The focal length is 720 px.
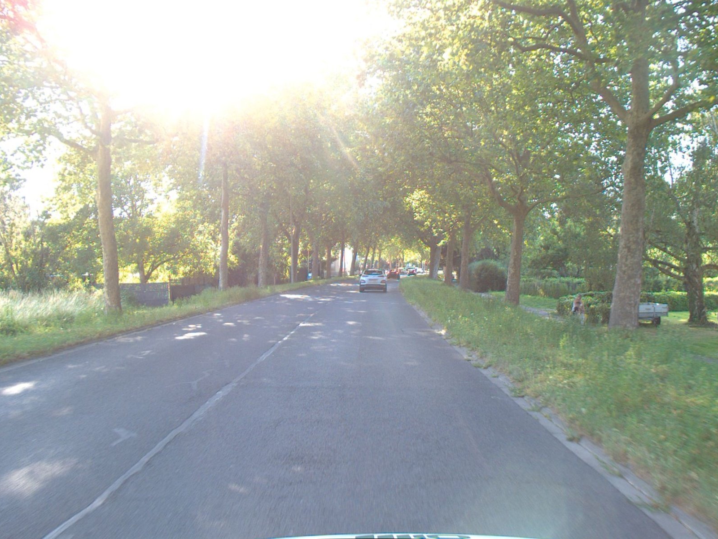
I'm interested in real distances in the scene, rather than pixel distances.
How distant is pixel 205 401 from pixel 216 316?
14856 mm

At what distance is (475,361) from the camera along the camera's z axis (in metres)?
12.4

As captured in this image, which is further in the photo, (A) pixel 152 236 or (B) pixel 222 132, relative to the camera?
(A) pixel 152 236

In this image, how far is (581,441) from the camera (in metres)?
6.55

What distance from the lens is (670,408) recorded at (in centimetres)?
720

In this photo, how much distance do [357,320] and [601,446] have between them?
53.6 ft

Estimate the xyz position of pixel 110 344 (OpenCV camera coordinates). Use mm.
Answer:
(-5051, 1447, 14851)

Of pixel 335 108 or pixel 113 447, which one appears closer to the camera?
pixel 113 447

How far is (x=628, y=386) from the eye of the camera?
7.30 metres

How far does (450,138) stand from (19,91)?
17.5 metres

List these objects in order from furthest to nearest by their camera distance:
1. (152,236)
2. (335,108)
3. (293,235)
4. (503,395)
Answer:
(293,235), (152,236), (335,108), (503,395)

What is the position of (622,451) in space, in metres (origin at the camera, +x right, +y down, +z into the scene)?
(2.16, 1.42, 5.91)

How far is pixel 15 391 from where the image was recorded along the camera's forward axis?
922 centimetres

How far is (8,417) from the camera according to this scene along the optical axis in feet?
25.6

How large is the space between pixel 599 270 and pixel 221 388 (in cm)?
2758

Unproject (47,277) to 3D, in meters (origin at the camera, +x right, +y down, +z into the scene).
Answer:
(-21.67, 0.52, 50.99)

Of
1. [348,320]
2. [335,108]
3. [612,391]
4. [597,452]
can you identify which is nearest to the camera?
[597,452]

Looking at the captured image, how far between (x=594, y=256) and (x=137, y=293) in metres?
32.2

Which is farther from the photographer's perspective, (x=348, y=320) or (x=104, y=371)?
(x=348, y=320)

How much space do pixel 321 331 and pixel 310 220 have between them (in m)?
54.0

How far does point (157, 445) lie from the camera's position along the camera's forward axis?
655 centimetres

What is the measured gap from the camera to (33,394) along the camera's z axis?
9.15 meters

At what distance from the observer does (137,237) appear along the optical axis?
50.7 metres
